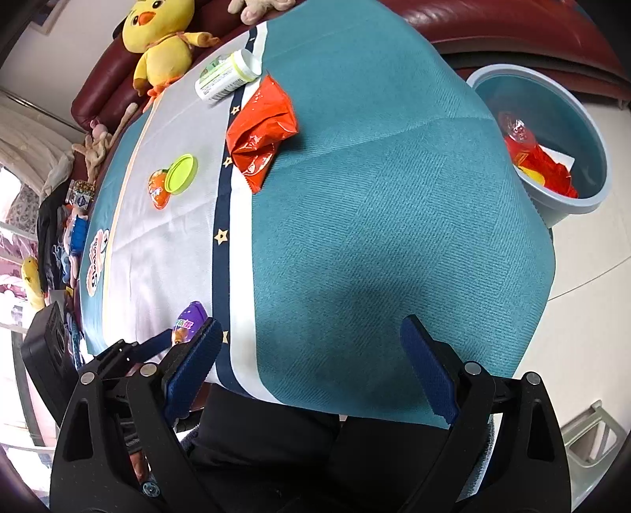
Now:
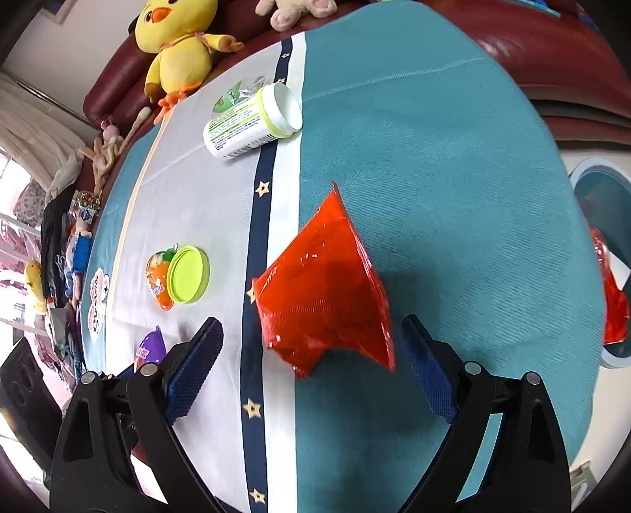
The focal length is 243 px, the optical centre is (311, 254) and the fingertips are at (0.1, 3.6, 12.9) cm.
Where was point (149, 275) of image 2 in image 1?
[151, 183]
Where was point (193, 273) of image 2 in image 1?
[185, 169]
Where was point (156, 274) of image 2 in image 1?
[157, 181]
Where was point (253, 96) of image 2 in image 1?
[227, 58]
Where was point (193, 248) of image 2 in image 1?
[187, 155]
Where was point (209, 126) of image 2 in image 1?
[199, 81]
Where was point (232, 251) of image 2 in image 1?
[214, 149]
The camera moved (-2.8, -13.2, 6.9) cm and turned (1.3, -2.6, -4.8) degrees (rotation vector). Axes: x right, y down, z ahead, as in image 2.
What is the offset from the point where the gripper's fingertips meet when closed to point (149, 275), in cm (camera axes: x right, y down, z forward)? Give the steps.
In image 1: (151, 183)
Lens distortion: too large to triangulate
Estimated depth ≈ 21.5 cm
Right of the camera ≈ -17.2 cm
Down from the camera ≈ 2.2 cm
From the fingertips = (right, down, depth) - fingertips = (-17.2, 2.2, 21.5) - (0.1, 3.6, 12.9) = (-17.3, -1.4, 8.6) cm
Would the fingertips close on that exact spot? no
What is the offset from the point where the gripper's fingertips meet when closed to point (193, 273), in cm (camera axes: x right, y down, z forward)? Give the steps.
In image 1: (185, 169)
Lens distortion: too large to triangulate
Estimated depth ≈ 21.0 cm
Right of the camera ≈ -11.1 cm
Down from the camera ≈ 1.7 cm
From the fingertips = (right, down, depth) - fingertips = (-11.1, 1.7, 21.0) - (0.1, 3.6, 12.9) = (-11.2, -1.9, 8.1) cm
Would the fingertips close on that exact spot? no
